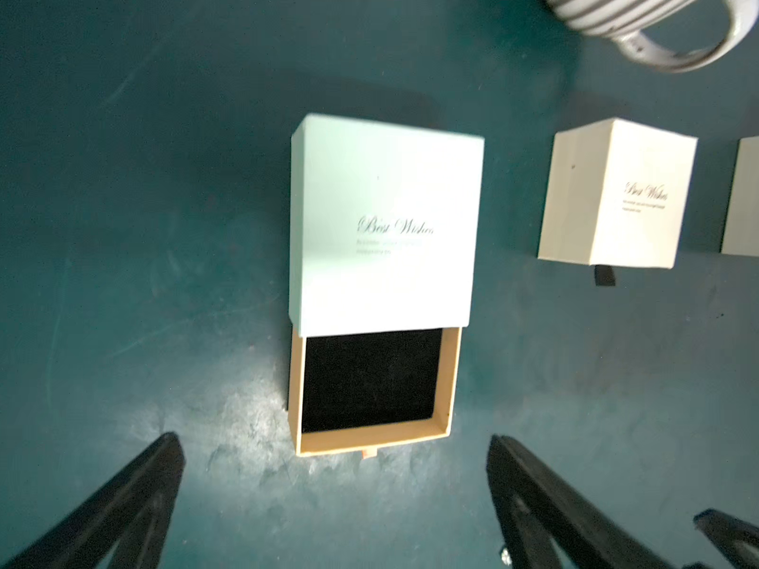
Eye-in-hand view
Operator: How close are the fingertips to the white ribbed mug, distance-wise? I need it in millimetres.
Robot: 247 mm
